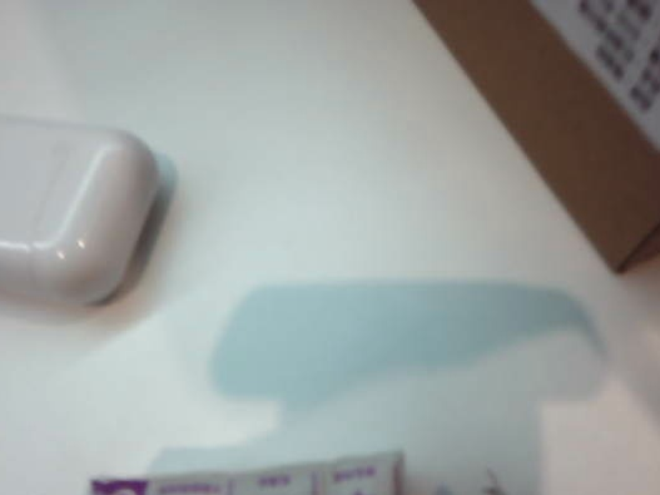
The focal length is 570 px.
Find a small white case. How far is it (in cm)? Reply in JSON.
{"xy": [29, 208], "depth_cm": 12.1}
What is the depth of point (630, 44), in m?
0.092
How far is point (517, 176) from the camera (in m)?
0.137
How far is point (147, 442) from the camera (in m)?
0.122
